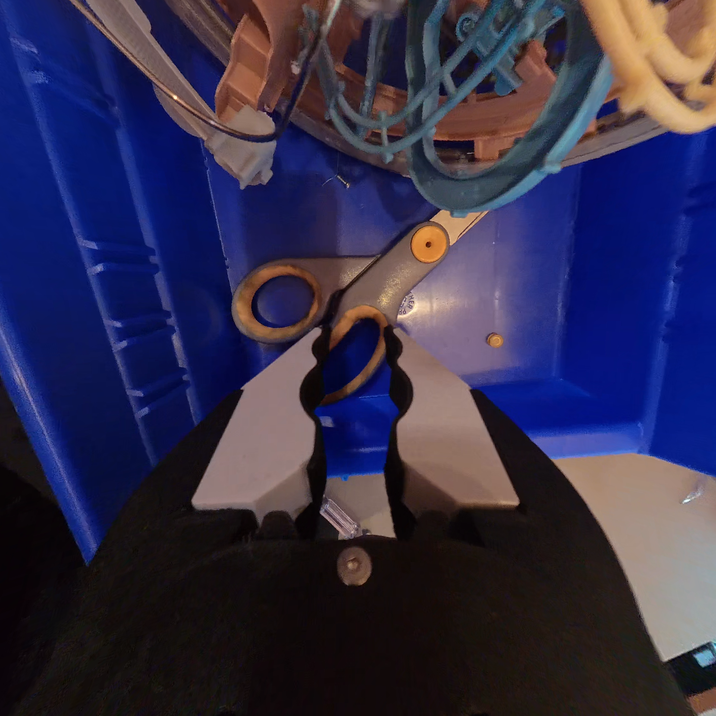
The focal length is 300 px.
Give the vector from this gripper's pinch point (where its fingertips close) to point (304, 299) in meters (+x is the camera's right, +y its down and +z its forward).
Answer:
(-0.029, -0.017, 0.009)

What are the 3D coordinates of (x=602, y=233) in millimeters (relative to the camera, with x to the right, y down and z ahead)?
(114, -58, 140)

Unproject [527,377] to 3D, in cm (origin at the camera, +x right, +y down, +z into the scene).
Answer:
(10.1, 1.2, 17.8)

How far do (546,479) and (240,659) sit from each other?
0.066 meters

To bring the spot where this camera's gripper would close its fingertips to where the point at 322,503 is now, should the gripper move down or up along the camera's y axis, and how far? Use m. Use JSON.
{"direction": "down", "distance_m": 0.110}

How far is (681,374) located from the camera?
0.116 meters

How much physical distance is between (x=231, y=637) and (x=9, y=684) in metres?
0.307

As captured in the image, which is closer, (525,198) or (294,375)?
(294,375)

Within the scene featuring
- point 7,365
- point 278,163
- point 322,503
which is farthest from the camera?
point 322,503

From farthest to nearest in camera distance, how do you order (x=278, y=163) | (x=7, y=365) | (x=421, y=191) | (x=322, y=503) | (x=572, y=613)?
(x=322, y=503), (x=278, y=163), (x=421, y=191), (x=7, y=365), (x=572, y=613)

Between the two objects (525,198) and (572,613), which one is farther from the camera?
(525,198)

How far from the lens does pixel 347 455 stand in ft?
0.455

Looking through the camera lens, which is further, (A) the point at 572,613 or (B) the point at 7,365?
(B) the point at 7,365

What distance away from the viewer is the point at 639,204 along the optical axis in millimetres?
122

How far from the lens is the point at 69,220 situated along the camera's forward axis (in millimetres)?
80

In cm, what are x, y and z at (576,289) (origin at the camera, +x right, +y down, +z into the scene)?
(11.5, -3.6, 15.9)

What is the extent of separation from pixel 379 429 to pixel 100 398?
11.0 cm

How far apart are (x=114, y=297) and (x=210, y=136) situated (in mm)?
56

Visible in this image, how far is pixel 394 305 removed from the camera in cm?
15.4

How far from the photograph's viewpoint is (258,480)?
0.219 ft

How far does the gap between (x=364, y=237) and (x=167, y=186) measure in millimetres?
86

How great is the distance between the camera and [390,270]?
0.149 metres

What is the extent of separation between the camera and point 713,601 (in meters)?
0.229

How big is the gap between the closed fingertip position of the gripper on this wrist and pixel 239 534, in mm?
109

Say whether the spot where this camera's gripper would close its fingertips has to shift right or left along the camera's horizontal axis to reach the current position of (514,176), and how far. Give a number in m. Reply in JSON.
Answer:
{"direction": "right", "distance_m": 0.037}

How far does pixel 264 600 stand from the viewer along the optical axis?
0.149ft

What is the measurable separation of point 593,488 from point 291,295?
0.232 m
